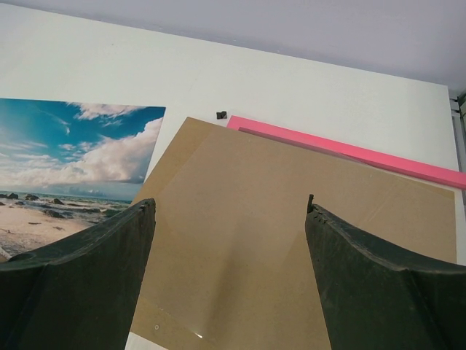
Is the brown board at 228,284 less than 40 cm from the gripper's fingertips?
yes
